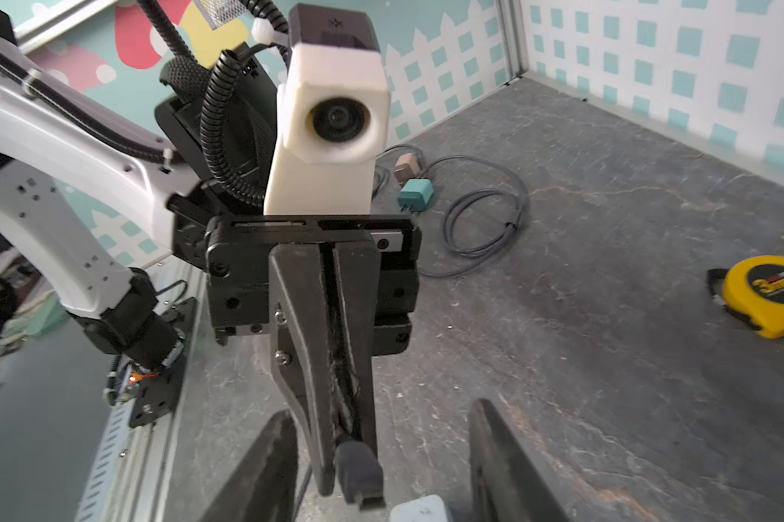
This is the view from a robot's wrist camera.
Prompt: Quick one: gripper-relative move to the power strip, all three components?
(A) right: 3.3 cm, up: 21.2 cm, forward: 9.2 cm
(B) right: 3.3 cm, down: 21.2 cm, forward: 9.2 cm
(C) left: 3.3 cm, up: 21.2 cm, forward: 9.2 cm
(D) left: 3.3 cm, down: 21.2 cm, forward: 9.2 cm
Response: B

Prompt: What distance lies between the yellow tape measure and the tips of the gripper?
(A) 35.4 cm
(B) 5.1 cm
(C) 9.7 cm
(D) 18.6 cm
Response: A

